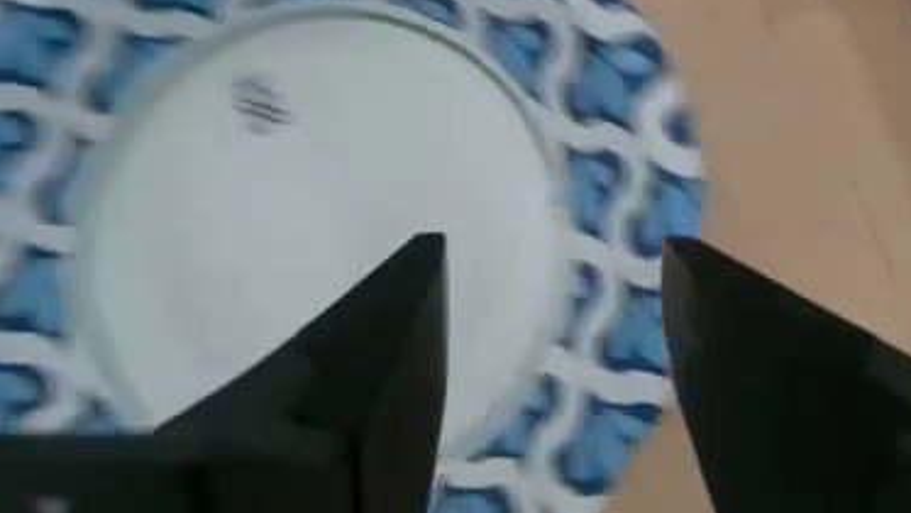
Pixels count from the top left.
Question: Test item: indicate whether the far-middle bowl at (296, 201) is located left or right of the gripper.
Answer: left

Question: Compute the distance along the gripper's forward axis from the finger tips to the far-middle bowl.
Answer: 9.6 centimetres

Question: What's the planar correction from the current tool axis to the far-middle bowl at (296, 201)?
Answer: left by 5.5 centimetres / down by 3.1 centimetres

